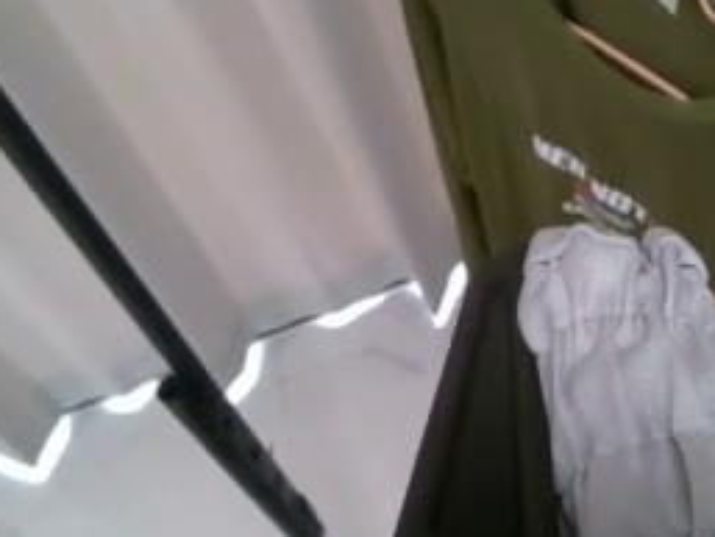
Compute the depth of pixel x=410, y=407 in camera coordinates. 1.51 m
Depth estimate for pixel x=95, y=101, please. 1.34 m
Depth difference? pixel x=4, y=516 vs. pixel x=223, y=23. 0.36 m
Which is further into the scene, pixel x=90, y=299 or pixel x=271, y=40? Pixel x=90, y=299
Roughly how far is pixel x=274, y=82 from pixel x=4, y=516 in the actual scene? 0.91 m
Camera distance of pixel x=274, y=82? 1.36 m
